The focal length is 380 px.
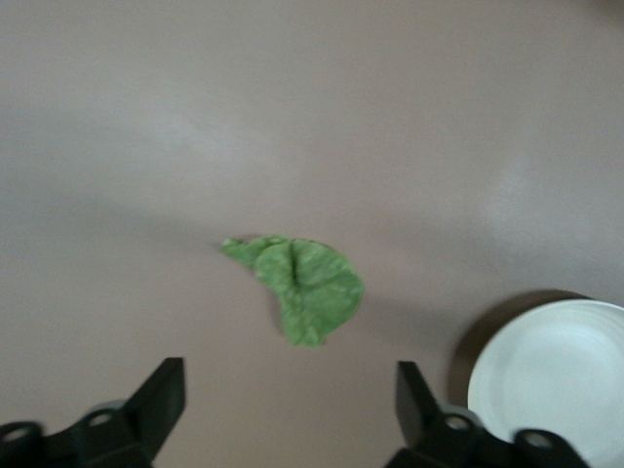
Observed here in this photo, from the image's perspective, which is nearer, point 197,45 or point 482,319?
point 197,45

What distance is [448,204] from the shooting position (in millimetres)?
368

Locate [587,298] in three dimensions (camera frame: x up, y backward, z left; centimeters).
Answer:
(-6.1, -37.4, -27.2)

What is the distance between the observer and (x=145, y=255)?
0.386 metres

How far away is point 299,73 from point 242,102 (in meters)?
0.062

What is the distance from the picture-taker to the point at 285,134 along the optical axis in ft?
1.198

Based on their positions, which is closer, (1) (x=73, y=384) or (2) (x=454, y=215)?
(2) (x=454, y=215)

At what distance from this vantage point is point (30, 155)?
37.7 centimetres

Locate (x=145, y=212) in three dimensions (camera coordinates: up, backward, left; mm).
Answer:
(26, -380, 171)

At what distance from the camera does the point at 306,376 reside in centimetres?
39.6

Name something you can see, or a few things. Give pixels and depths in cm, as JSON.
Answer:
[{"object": "lettuce", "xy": [303, 288], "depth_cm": 37.1}]

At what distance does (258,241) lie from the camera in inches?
14.72

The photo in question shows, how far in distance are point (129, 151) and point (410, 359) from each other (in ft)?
1.161

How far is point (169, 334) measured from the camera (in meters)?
0.395

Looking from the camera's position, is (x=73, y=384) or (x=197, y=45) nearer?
(x=197, y=45)

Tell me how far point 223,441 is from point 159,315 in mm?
155

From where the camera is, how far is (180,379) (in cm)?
14.9

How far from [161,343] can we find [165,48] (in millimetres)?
296
